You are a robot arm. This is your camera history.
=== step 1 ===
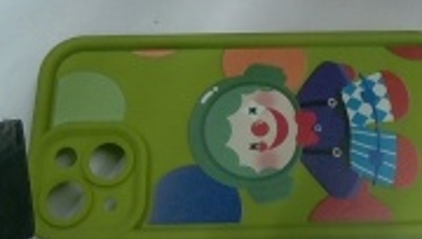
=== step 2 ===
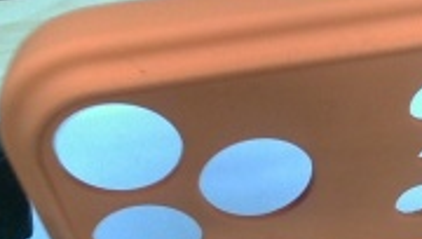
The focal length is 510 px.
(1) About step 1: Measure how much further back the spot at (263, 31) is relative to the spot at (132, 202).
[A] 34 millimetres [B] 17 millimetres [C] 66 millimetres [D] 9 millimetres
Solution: A
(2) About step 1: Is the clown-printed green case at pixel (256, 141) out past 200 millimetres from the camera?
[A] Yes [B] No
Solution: B
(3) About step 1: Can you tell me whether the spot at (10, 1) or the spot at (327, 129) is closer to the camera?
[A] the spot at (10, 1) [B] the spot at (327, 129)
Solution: B
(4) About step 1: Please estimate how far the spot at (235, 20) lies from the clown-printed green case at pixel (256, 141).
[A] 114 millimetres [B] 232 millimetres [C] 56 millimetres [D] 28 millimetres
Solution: C
